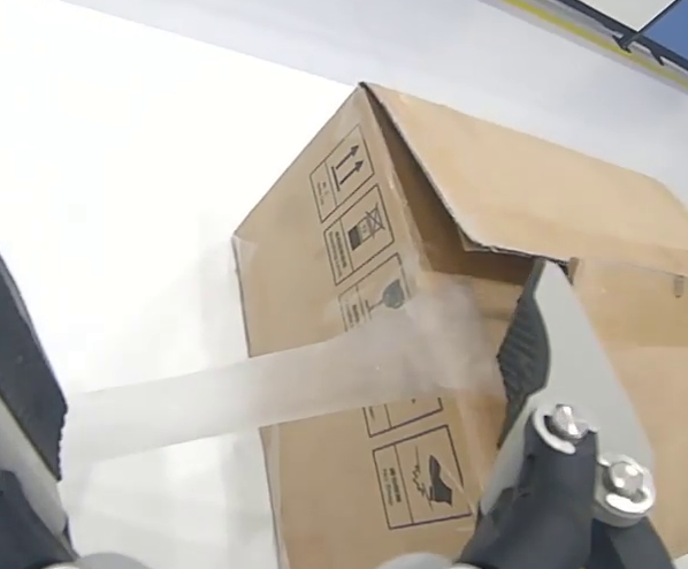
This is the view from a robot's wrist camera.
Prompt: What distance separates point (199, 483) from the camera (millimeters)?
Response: 310

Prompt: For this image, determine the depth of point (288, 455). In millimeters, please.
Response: 313

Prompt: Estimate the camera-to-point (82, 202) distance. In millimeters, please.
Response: 339

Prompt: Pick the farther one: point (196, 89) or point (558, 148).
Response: point (196, 89)

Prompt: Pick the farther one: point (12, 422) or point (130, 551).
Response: point (130, 551)

